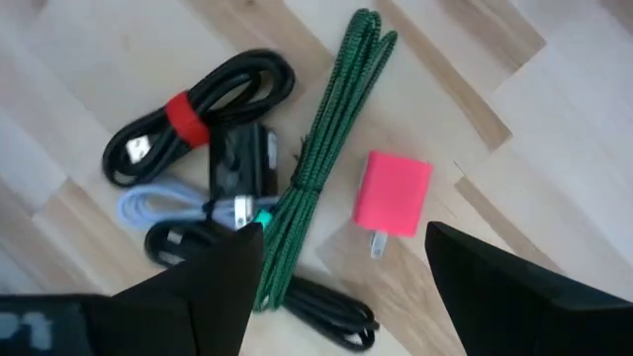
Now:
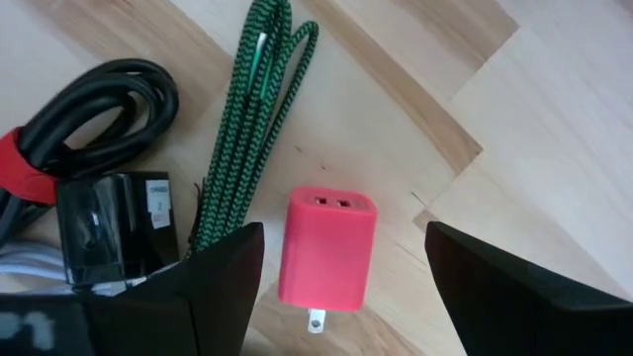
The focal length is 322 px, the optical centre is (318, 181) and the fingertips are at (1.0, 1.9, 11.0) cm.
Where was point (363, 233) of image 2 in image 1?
[420, 179]
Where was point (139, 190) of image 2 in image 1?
[264, 138]
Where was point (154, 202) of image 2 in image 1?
[271, 149]
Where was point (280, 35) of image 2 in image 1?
[371, 38]
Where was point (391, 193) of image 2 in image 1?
[439, 161]
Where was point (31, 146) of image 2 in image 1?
[197, 102]
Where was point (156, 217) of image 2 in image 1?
[271, 159]
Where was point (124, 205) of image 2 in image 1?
[253, 147]
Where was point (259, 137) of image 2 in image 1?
[352, 107]
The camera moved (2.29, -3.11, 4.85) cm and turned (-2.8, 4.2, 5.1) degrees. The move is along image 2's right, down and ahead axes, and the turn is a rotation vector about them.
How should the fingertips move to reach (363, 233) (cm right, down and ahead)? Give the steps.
Same point in image 1: (420, 179)
Lens distortion: small
With the camera's turn undone = (420, 179) rotated by (2.8, -4.2, -5.1) degrees = (394, 156)
Shift in y = 156 − 233 = -77 px
Pixels from centre = 156 − 181 = -25 px
Depth = (focal length × move down − pixels from centre × move ahead) ÷ shift = (322 × (-3.11) − (-25) × 4.85) ÷ (-77) = (-1001.42 − (-121.25)) ÷ (-77) = -880.17 ÷ (-77) = 11.4 cm
Right of the camera = (x − centre x) × depth ÷ focal length = (363 − 318) × 11.4 ÷ 322 = 1.6 cm
Down from the camera = (y − centre y) × depth ÷ focal length = (233 − 181) × 11.4 ÷ 322 = 1.8 cm
From the fingertips = (right, down, depth) − fingertips = (1.6, 1.8, 11.4) − (1.0, 1.9, 11.0) = (0.6, -0.1, 0.4) cm
If I closed now, would that point be between the fingertips? yes
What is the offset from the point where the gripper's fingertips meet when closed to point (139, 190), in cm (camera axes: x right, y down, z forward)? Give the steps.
Same point in image 1: (264, 138)
Lens distortion: small
With the camera's turn undone = (264, 138) rotated by (2.8, -4.2, -5.1) degrees = (234, 127)
Shift in x = 234 − 139 = 95 px
Pixels from centre = 234 − 318 = -84 px
Depth = (focal length × move right − pixels from centre × move ahead) ÷ shift = (322 × 2.29 − (-84) × 4.85) ÷ 95 = (737.38 − (-407.4)) ÷ 95 = 1144.78 ÷ 95 = 12.1 cm
Right of the camera = (x − centre x) × depth ÷ focal length = (139 − 318) × 12.1 ÷ 322 = -6.7 cm
Down from the camera = (y − centre y) × depth ÷ focal length = (190 − 181) × 12.1 ÷ 322 = 0.3 cm
From the fingertips = (right, down, depth) − fingertips = (-6.7, 0.3, 12.1) − (1.0, 1.9, 11.0) = (-7.7, -1.6, 1.1) cm
If I closed now, would that point be between the fingertips? no
